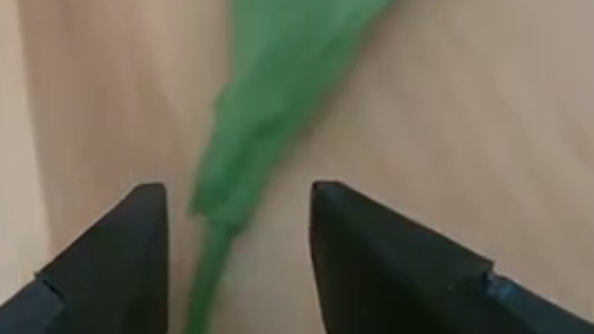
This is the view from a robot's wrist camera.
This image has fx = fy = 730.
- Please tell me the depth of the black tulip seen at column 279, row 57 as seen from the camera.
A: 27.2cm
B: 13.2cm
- B
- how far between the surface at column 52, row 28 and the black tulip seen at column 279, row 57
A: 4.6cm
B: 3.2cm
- A
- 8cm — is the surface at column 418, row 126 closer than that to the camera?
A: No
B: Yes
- A
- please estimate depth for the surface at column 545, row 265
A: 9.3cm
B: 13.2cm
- B
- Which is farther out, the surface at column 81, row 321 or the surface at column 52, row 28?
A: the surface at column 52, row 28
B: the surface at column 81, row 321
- A
